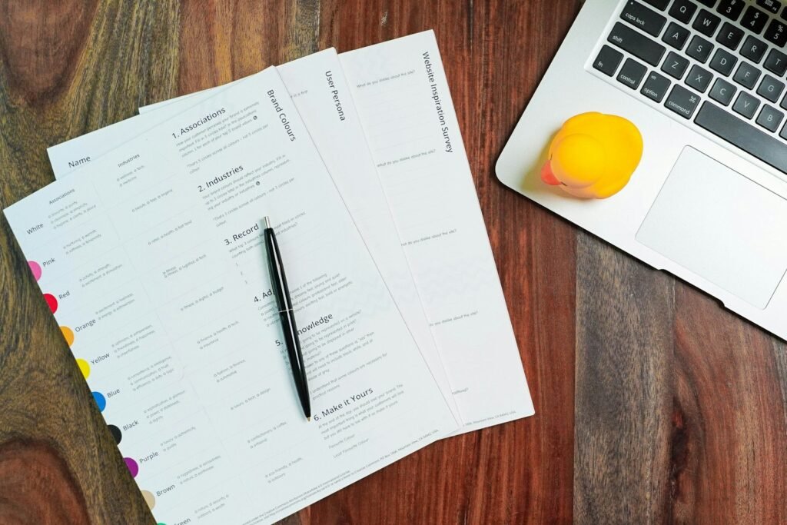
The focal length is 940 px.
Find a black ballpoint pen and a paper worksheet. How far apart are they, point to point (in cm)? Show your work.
Black ballpoint pen: at (287, 318), depth ≈ 64.9 cm
Paper worksheet: at (436, 220), depth ≈ 67.2 cm
Difference in the image plane ≈ 12.5 cm
Depth difference = 67.2 - 64.9 = 2.3 cm
Straight-line distance = √(difference in the image plane² + depth difference²) = √(12.5² + 2.3²) = 12.7 cm
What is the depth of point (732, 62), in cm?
64.3
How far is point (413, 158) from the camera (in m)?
0.673
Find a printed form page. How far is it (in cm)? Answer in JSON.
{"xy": [338, 158], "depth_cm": 66.7}
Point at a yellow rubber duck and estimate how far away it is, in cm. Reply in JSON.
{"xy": [593, 155], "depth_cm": 61.0}
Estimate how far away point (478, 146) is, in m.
0.673
